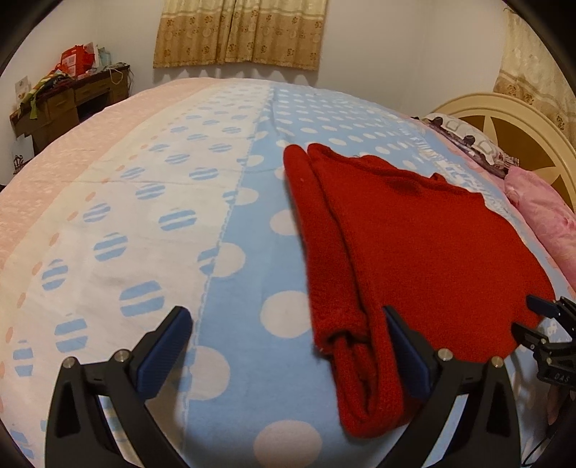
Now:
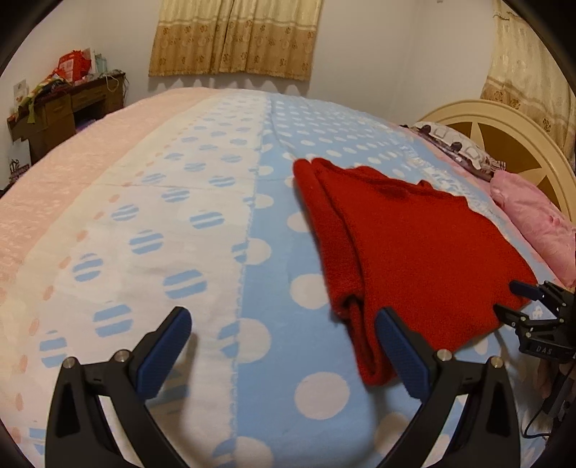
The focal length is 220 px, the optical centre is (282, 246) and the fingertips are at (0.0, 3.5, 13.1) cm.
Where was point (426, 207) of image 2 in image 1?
[439, 204]
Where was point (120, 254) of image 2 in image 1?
[84, 260]
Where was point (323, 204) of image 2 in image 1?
[316, 200]
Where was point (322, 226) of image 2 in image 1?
[309, 228]
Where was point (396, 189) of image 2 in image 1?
[406, 182]
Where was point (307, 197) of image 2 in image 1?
[296, 191]
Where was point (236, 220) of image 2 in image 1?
[210, 220]
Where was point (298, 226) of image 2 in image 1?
[284, 228]
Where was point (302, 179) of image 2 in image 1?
[293, 169]
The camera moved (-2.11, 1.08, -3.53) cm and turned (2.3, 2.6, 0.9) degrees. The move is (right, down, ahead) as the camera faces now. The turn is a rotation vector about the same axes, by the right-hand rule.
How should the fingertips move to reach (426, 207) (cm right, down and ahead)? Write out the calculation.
In image 1: (439, 204)
Lens distortion: too large to triangulate
Estimated depth ~ 26.0 cm
Right of the camera ~ 20.5 cm
Down from the camera ~ -5.4 cm
From the fingertips = (right, down, depth) - fingertips = (20.5, -5.4, 26.0) - (0.0, 3.5, 13.1) = (20.5, -8.9, 12.9) cm
Would closing now pinch that exact spot? no
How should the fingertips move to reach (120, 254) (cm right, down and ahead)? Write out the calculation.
In image 1: (84, 260)
Lens distortion: too large to triangulate
Estimated depth ~ 13.9 cm
Right of the camera ~ -12.7 cm
Down from the camera ~ 0.6 cm
From the fingertips = (right, down, depth) - fingertips = (-12.7, 0.6, 13.9) - (0.0, 3.5, 13.1) = (-12.7, -2.9, 0.8) cm
Would closing now pinch that exact spot? no
